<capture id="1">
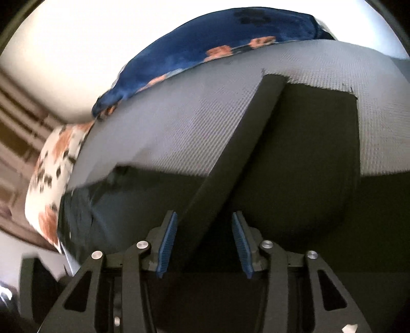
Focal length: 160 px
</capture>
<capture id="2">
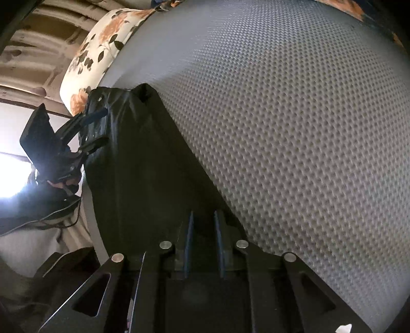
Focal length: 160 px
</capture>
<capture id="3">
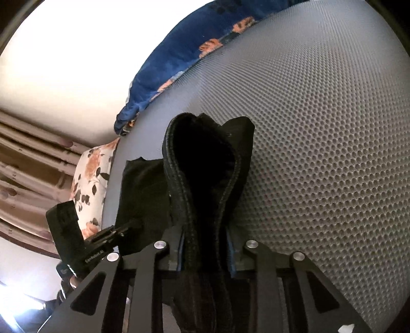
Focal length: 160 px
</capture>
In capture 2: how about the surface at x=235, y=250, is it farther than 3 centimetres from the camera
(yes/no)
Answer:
yes
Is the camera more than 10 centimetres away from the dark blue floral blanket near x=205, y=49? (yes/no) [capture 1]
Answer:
yes
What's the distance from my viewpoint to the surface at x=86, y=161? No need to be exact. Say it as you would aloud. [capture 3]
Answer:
seventy-six centimetres
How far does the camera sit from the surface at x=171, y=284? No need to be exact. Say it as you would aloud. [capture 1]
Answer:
fourteen centimetres
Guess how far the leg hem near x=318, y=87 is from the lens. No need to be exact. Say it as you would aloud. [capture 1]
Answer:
sixteen centimetres
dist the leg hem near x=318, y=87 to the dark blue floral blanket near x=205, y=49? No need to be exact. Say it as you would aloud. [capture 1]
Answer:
twenty-five centimetres
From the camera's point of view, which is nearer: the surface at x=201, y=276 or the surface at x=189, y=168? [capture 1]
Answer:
the surface at x=201, y=276
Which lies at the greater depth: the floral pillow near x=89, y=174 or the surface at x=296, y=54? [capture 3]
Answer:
the floral pillow near x=89, y=174
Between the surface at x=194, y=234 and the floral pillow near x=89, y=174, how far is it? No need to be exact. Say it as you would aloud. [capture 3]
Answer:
eighty-eight centimetres
